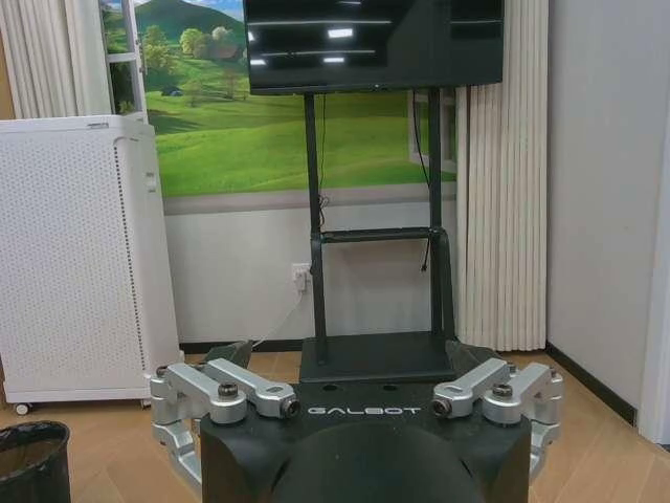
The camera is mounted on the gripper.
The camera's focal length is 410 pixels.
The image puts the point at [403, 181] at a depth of 6.1 feet.
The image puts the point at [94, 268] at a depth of 4.7 feet.
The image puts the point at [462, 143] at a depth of 5.6 feet.
